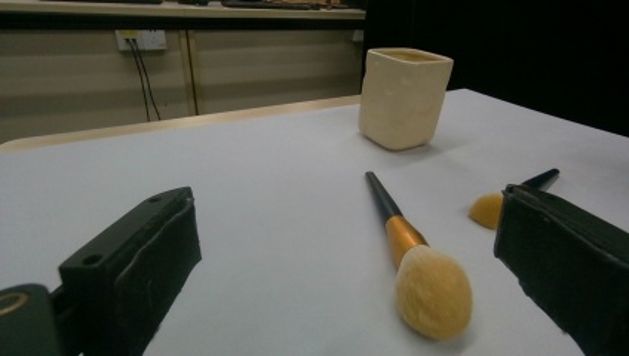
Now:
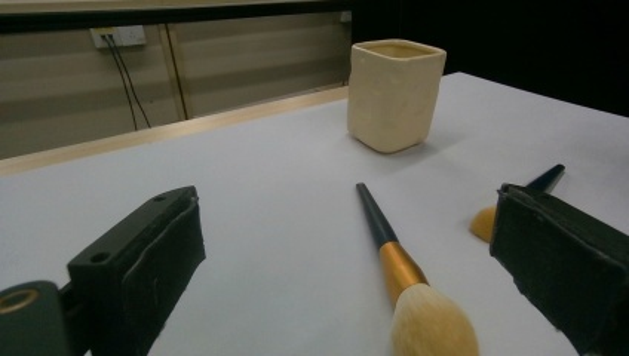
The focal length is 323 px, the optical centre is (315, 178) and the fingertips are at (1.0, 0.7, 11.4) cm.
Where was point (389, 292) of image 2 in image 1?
[393, 258]
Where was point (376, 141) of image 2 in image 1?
[385, 138]
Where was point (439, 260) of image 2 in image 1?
[440, 237]
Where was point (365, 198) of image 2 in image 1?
[374, 183]
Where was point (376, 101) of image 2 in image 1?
[387, 100]
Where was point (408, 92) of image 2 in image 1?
[417, 94]
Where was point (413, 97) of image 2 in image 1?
[421, 98]
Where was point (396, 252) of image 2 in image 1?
[401, 224]
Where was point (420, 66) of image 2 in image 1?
[429, 70]
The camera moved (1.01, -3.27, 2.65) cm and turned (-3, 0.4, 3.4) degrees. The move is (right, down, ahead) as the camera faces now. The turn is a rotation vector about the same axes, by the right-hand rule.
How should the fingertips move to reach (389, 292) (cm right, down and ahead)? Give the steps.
In image 1: (393, 258)
Lens distortion: small
Without the rotation = (393, 258) rotated by (3, -0.4, -3.4) degrees = (394, 236)
Shift in y = 236 - 292 = -56 px
Pixels from centre = 236 - 178 = 58 px
Depth = (focal length * move down - pixels from centre * move ahead) / shift = (323 * (-3.27) - 58 * 2.65) / (-56) = (-1056.21 - 153.7) / (-56) = -1209.91 / (-56) = 21.6 cm
Right of the camera = (x - centre x) * depth / focal length = (389 - 315) * 21.6 / 323 = 4.9 cm
Down from the camera = (y - centre y) * depth / focal length = (292 - 178) * 21.6 / 323 = 7.6 cm
From the fingertips = (right, down, depth) - fingertips = (4.9, 7.6, 21.6) - (1.0, 0.7, 11.4) = (3.9, 6.9, 10.2) cm
Would closing now pinch that exact spot? no
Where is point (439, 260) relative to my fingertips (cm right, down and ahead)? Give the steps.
In image 1: (440, 237)
Lens distortion: small
Without the rotation = (440, 237) rotated by (3, -0.4, -3.4) degrees = (439, 212)
Shift in y = 212 - 260 = -48 px
Pixels from centre = 212 - 178 = 34 px
Depth = (focal length * move down - pixels from centre * move ahead) / shift = (323 * (-3.27) - 34 * 2.65) / (-48) = (-1056.21 - 90.1) / (-48) = -1146.31 / (-48) = 23.9 cm
Right of the camera = (x - centre x) * depth / focal length = (439 - 315) * 23.9 / 323 = 9.2 cm
Down from the camera = (y - centre y) * depth / focal length = (260 - 178) * 23.9 / 323 = 6.1 cm
From the fingertips = (right, down, depth) - fingertips = (9.2, 6.1, 23.9) - (1.0, 0.7, 11.4) = (8.2, 5.4, 12.5) cm
Would closing now pinch that exact spot? no
